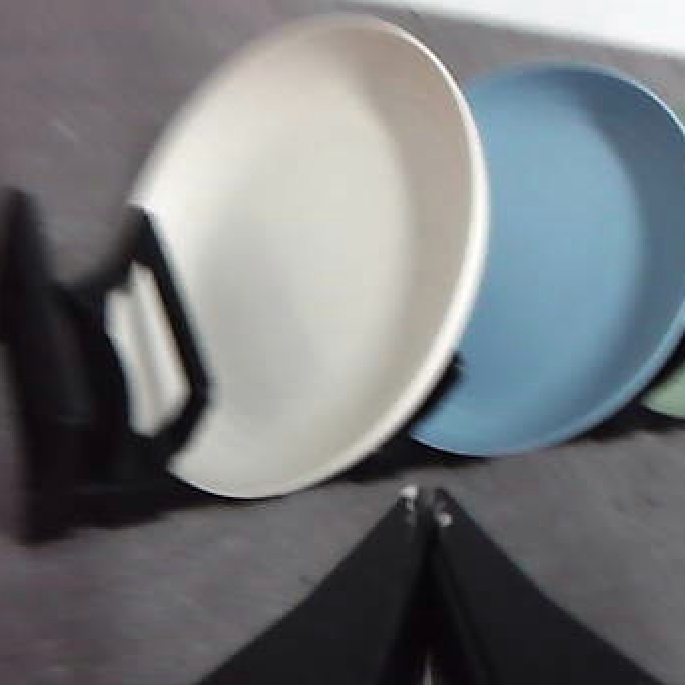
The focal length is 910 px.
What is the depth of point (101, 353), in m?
0.406
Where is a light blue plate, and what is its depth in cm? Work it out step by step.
Location: (599, 195)
Edges: (544, 445), (601, 71)
Size in the image = √((601 − 544)² + (445 − 71)²) = 378 px
Physical size ≈ 18.7 cm
Depth = focal length × physical size ÷ size in the image = 910 × 18.7 ÷ 378 = 45.0 cm
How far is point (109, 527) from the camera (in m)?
0.377
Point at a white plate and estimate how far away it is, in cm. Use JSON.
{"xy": [311, 193], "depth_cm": 40.9}
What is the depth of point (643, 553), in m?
0.488
